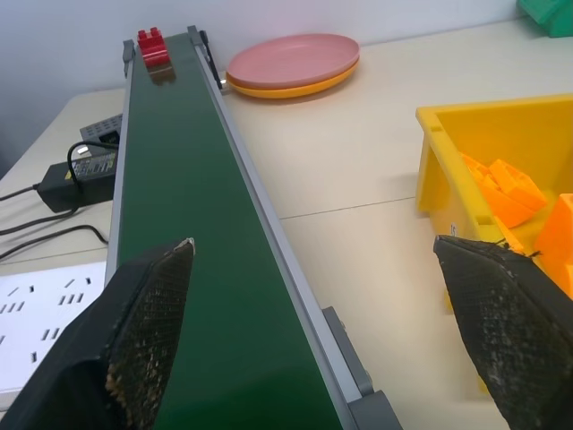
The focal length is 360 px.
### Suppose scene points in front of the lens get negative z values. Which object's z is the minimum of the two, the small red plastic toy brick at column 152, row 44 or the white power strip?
the small red plastic toy brick

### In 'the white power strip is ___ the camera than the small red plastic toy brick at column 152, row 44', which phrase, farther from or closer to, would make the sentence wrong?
farther from

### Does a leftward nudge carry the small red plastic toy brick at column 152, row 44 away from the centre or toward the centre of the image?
away from the centre

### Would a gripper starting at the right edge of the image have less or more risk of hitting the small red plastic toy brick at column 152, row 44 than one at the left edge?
less

